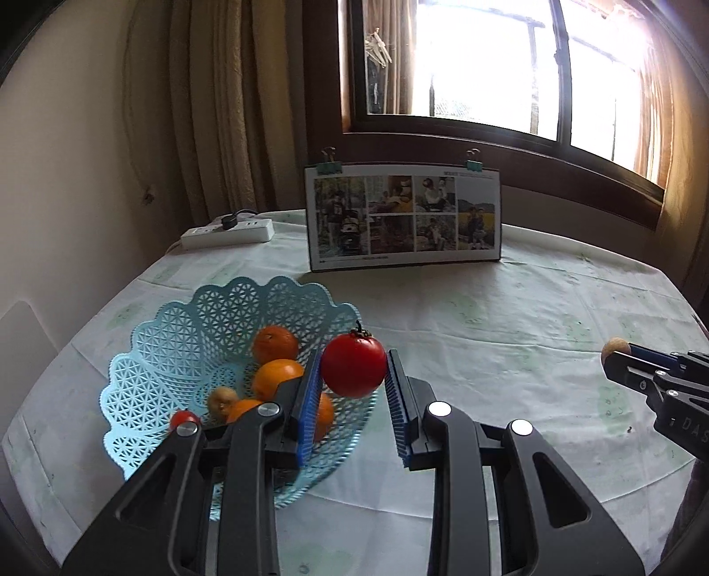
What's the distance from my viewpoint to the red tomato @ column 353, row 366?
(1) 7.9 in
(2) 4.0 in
2
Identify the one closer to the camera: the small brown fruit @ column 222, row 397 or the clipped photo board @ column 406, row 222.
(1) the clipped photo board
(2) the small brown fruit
2
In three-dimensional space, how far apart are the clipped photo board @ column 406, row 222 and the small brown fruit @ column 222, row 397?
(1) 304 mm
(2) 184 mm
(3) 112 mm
1
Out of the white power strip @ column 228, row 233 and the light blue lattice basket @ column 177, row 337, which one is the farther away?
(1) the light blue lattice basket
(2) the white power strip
2
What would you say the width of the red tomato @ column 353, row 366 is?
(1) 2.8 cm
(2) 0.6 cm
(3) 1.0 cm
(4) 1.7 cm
1
